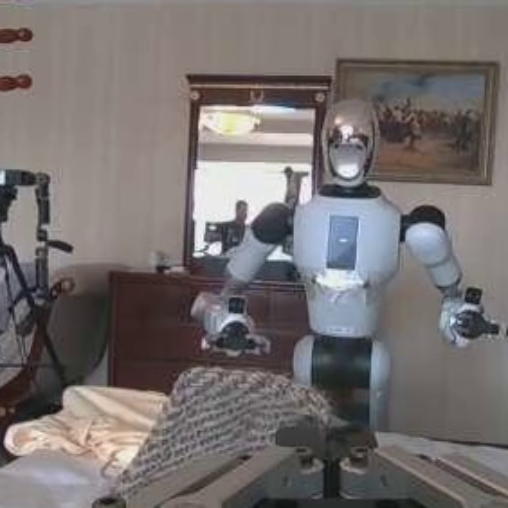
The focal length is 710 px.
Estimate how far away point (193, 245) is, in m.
3.681
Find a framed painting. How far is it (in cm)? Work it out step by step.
Position in the image: (415, 123)
Edge pixels: (413, 182), (415, 61)
Size in the image = √((415 - 413)² + (182 - 61)²) = 121 px
Physical size ≈ 60.0 cm
Distance = focal length · physical size / size in the image = 710 · 60.0 / 121 = 352.1 cm
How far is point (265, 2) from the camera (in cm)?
362.9
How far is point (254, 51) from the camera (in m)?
3.647
